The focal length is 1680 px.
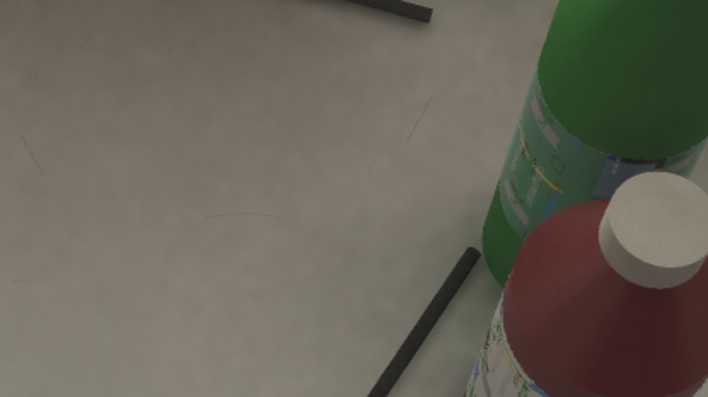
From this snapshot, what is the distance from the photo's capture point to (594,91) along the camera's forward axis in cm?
51.6

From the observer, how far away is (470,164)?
66.4 centimetres

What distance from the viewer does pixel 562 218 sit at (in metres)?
0.517

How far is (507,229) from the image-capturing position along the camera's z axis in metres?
0.611

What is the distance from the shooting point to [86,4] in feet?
2.251

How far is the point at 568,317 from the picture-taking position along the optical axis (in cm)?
49.4

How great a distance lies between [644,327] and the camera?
487mm
